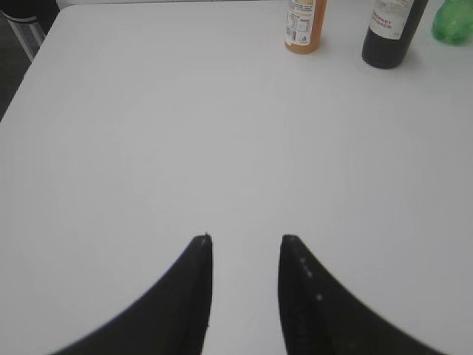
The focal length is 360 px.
(1) Sideways distance, fingertips to the red wine? Use centimeters. Reply in plain English.
Solution: About 18.9 centimetres right.
(2) What's the approach distance from the fingertips to the red wine? Use centimeters. Reply in plain English.
Solution: Still 38.5 centimetres.
(3) Up or down, in the image from the gripper's camera, to point the fingers at the red wine? Reply in plain English.
Solution: Shift up, then it points at the red wine.
